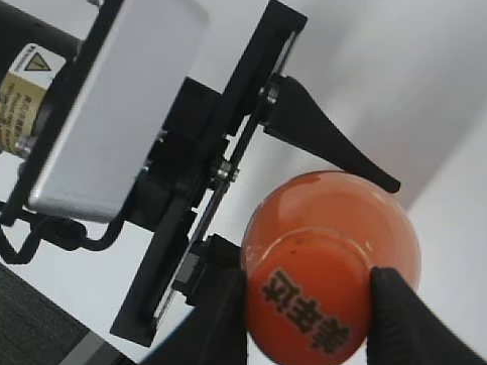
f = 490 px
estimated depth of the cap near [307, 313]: 11.2 centimeters
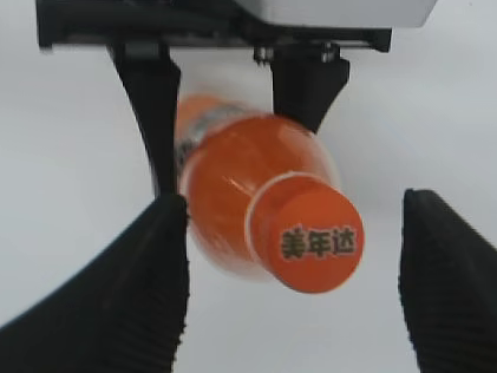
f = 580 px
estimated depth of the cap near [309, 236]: 16.1 centimeters
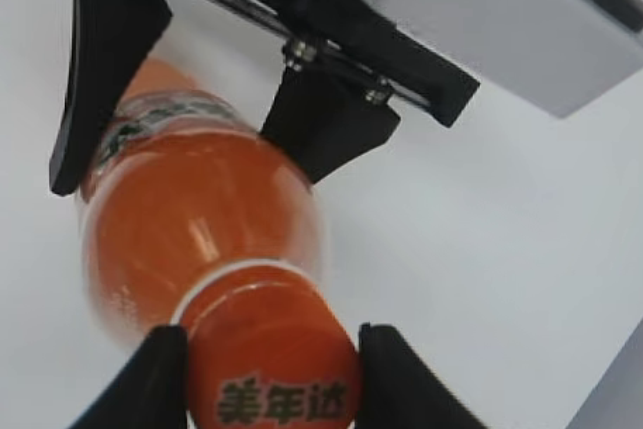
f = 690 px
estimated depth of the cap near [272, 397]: 11.0 centimeters
